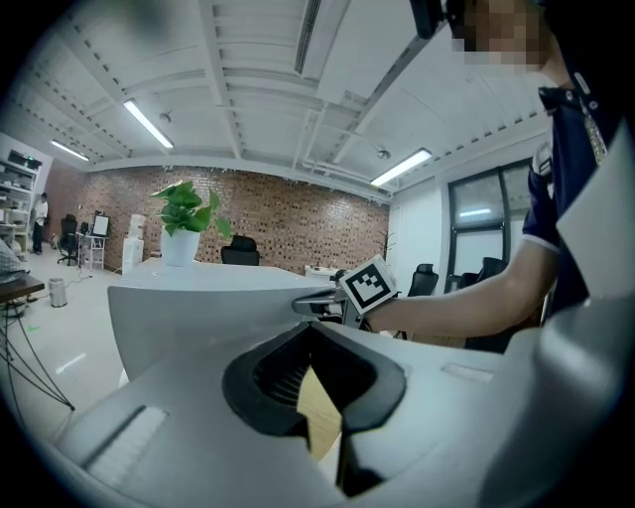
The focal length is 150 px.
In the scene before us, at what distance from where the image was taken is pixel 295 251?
2795 millimetres

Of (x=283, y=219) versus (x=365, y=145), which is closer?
(x=365, y=145)

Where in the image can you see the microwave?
[199, 309]

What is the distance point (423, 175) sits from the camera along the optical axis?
90.09 inches

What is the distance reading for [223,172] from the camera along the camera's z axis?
7.937ft

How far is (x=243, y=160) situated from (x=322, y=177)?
63.28 inches

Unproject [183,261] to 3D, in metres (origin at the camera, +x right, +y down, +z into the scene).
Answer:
(-0.321, 0.021, 0.290)

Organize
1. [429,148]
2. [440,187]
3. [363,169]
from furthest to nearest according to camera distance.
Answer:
[363,169]
[440,187]
[429,148]

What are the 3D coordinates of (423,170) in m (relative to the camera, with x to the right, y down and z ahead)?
(2.016, -1.567, 2.279)

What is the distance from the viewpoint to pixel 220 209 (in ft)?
7.99

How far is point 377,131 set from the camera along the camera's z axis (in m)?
1.73

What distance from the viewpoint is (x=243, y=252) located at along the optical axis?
163.3 centimetres

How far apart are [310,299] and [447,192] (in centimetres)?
322.8

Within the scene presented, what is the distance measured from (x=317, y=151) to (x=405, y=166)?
153.1cm

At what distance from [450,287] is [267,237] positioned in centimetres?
331.2

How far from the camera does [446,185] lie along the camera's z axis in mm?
2099

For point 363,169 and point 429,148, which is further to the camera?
point 363,169

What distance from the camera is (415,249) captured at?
8.262 feet
